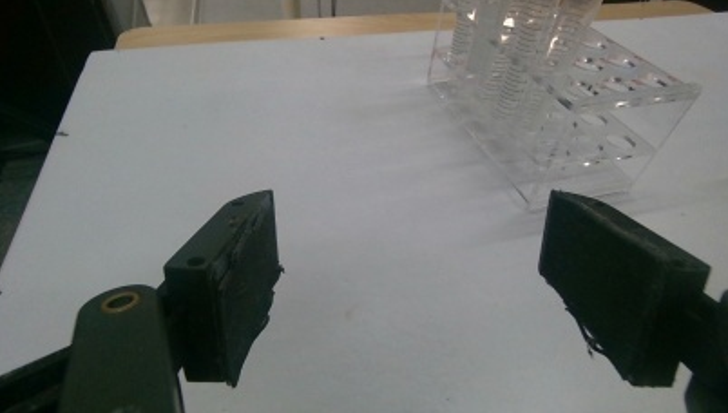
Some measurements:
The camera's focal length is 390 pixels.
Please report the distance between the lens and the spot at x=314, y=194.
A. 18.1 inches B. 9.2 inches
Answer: B.
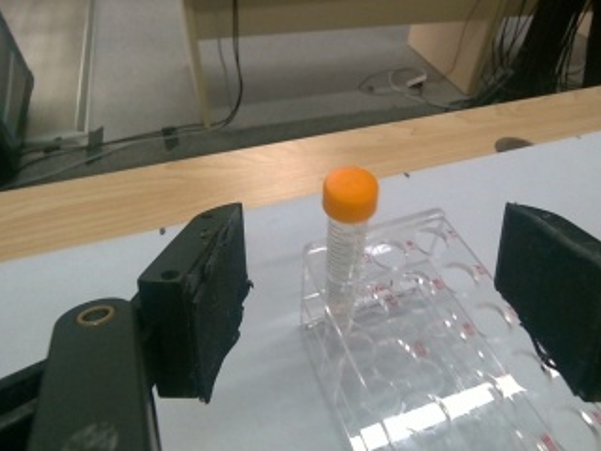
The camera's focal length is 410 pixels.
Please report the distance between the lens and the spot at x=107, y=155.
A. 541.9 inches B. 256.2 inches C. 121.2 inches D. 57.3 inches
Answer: D.
